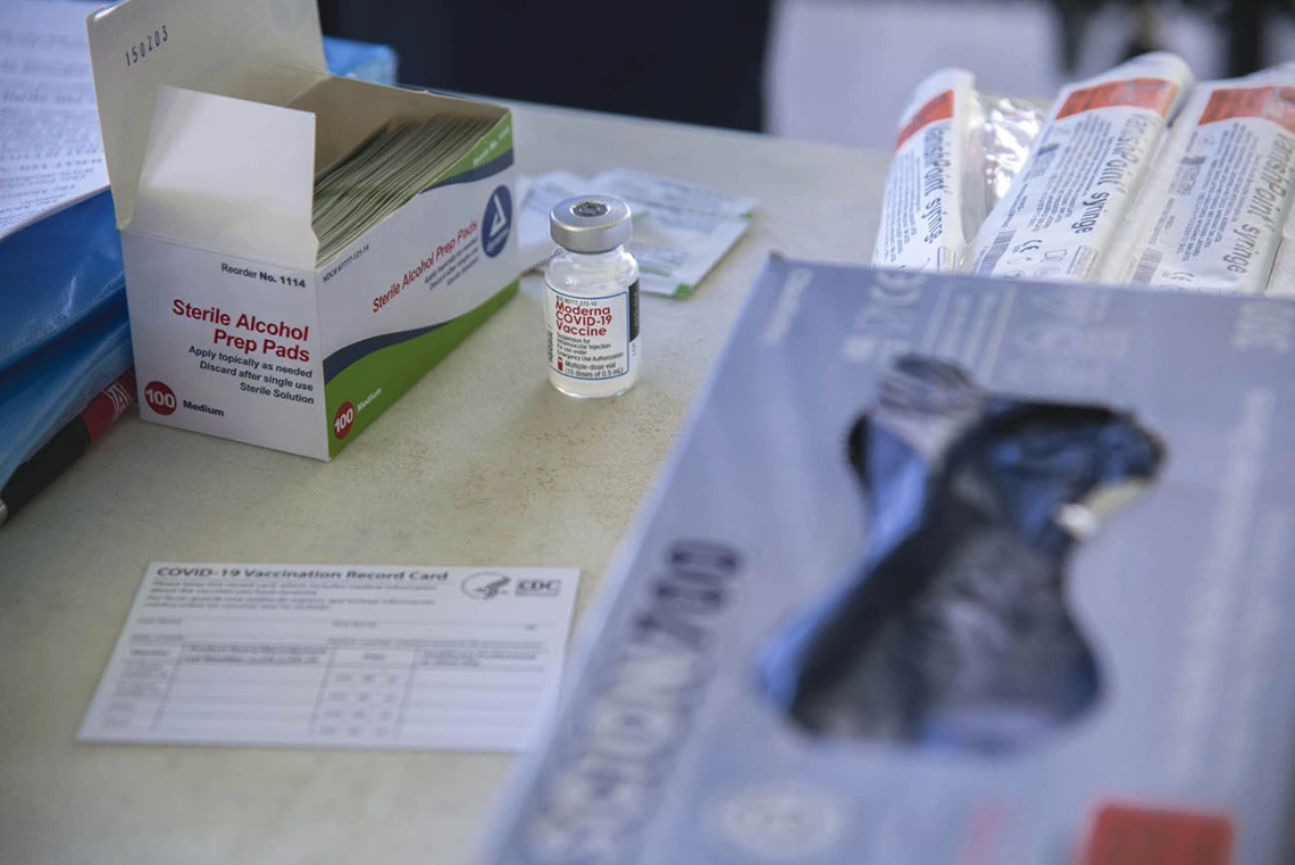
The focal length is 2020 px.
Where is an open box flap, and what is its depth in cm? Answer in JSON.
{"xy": [230, 177], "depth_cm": 50.2}
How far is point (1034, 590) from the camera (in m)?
0.373
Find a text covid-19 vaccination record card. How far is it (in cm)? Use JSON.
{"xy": [334, 656], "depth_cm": 46.1}
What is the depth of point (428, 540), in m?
0.496
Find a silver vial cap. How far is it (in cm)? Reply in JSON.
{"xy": [591, 223], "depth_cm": 51.6}
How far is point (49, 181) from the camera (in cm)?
55.6
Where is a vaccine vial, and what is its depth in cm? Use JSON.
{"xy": [591, 299], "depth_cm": 52.1}
